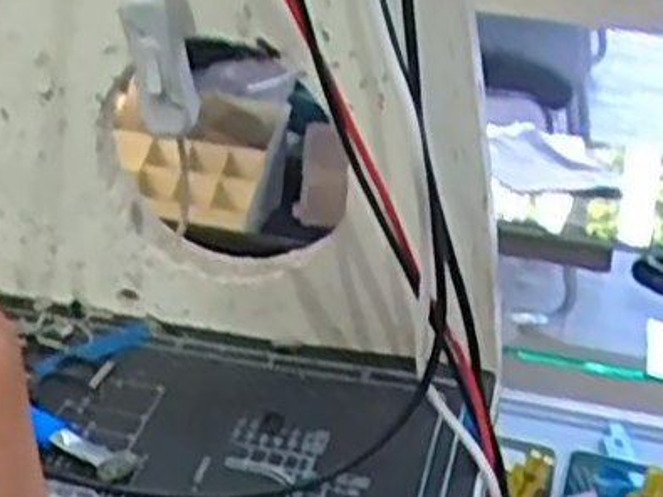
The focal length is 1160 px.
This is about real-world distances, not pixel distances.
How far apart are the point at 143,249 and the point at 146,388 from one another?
58 millimetres

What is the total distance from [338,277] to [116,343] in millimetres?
94

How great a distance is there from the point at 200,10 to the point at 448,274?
5.06 inches

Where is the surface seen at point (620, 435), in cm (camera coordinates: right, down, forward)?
(27.5, 17.8, 110.2)

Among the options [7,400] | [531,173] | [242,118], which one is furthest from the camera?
[531,173]

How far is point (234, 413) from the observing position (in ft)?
1.434

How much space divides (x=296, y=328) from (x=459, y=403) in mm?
88

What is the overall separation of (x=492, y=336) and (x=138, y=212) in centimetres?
14.9

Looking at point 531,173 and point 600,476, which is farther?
point 600,476

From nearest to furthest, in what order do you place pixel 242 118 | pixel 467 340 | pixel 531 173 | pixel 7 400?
1. pixel 7 400
2. pixel 467 340
3. pixel 242 118
4. pixel 531 173

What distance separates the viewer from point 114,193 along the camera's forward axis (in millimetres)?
456

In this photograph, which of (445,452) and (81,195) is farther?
(81,195)

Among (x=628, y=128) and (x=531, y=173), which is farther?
(x=628, y=128)

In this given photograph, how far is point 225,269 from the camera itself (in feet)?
1.552

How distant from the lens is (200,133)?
81.9 cm

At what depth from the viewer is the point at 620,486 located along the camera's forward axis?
3.357 ft

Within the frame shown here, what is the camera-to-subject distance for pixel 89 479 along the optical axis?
0.398 meters

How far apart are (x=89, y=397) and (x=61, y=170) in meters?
0.090

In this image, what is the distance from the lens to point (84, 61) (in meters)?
0.426

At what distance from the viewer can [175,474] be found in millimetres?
407

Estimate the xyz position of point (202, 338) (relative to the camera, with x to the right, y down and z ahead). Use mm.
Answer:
(-53, 37, 475)

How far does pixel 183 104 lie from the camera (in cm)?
41.2

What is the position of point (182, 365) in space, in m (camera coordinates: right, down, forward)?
(-0.060, 0.047, 0.461)
